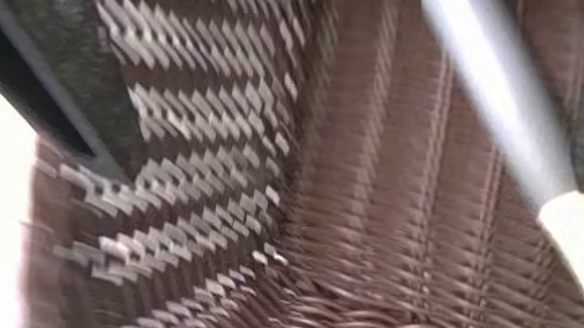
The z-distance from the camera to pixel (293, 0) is 10.3 inches.
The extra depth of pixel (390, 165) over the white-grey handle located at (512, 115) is 2.3 inches.
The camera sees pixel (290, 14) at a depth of 10.3 inches.
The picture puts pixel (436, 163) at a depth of 10.2 inches.
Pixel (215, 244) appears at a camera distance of 10.4 inches.
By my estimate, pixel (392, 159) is 10.6 inches from the camera.
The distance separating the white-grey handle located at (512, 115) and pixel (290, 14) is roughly 3.7 inches.
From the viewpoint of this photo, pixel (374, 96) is 10.5 inches away.
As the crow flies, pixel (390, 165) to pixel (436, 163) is 0.7 inches.
